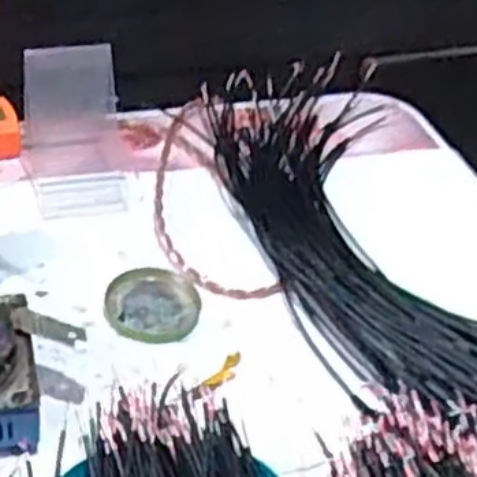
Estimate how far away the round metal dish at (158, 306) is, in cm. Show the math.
Edge pixels: (103, 305), (201, 305)
True size ≈ 6.9 cm
Size in pixels = 201 - 103 = 98 px
Focal length ≈ 900 px
Distance = focal length * true size / size in pixels = 900 * 6.9 / 98 = 63.4 cm
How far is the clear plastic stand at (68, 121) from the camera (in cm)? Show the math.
Edge pixels: (61, 47), (78, 217)
True size ≈ 13.6 cm
Size in pixels = sqrt((78 - 61)^2 + (217 - 47)^2) = 171 px
Distance = focal length * true size / size in pixels = 900 * 13.6 / 171 = 71.6 cm
